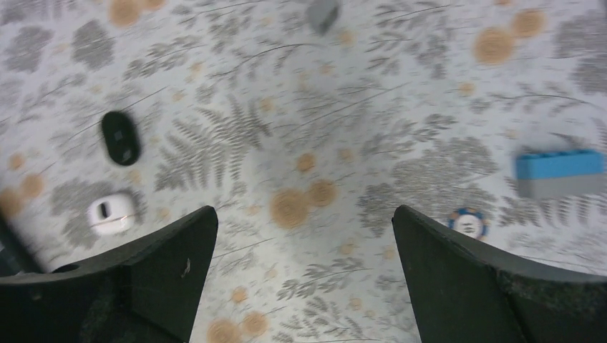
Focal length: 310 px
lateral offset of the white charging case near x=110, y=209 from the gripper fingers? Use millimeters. Left: 227 millimeters
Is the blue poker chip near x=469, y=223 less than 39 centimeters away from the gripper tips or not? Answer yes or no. Yes
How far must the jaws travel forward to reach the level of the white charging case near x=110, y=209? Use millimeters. 116 millimeters
